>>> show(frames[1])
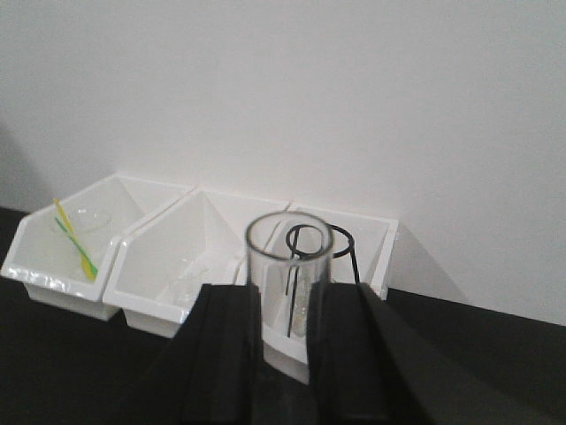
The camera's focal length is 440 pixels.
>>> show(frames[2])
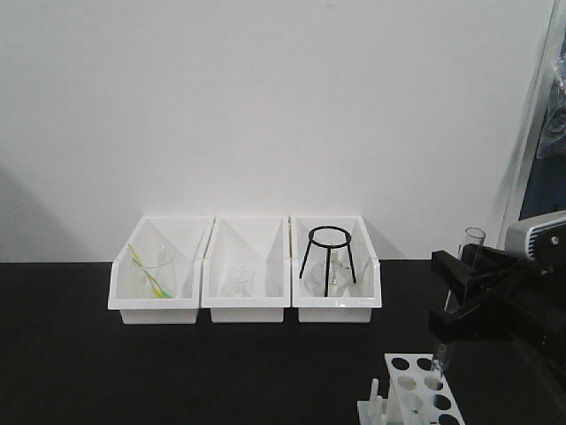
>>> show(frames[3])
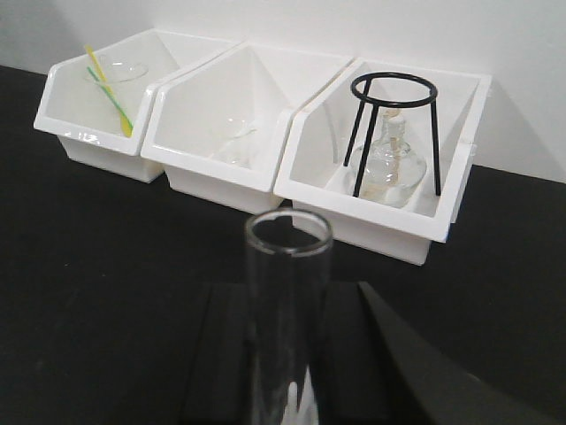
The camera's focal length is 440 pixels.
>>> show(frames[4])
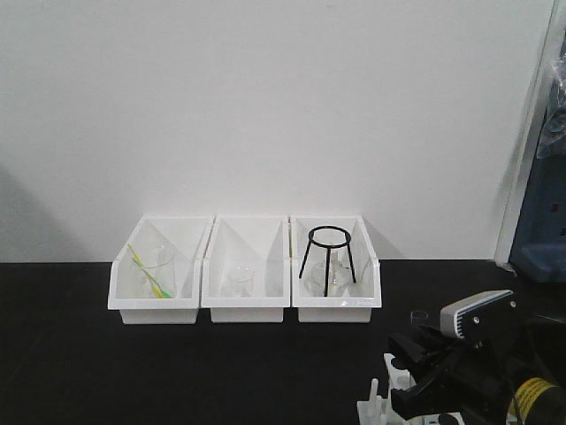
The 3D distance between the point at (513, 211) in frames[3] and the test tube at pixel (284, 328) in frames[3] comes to 18 inches.
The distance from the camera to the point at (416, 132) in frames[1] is 22 inches.
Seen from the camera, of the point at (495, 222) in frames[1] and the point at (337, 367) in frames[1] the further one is the point at (495, 222) in frames[1].
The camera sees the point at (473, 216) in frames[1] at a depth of 23 inches.
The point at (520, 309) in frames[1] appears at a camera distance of 24 inches.
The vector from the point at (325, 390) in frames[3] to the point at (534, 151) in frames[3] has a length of 21 inches.
